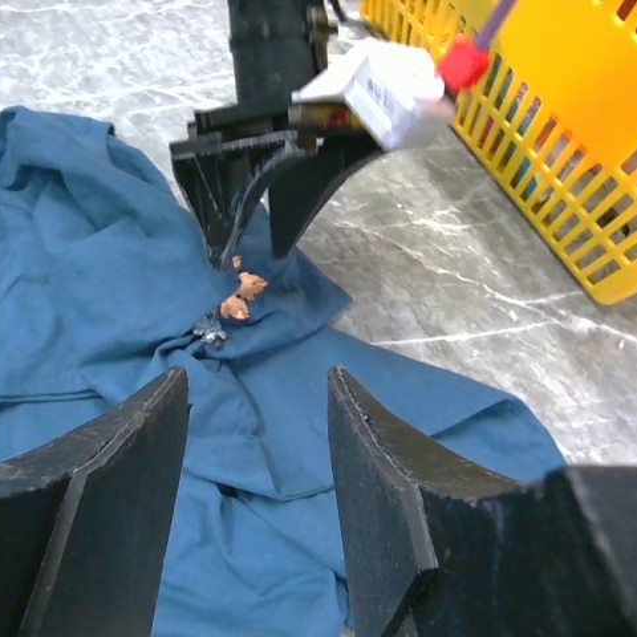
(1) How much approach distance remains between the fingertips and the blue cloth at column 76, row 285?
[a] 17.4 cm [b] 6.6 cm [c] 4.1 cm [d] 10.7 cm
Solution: [a] 17.4 cm
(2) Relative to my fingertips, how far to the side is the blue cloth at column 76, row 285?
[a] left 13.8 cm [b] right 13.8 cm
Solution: [a] left 13.8 cm
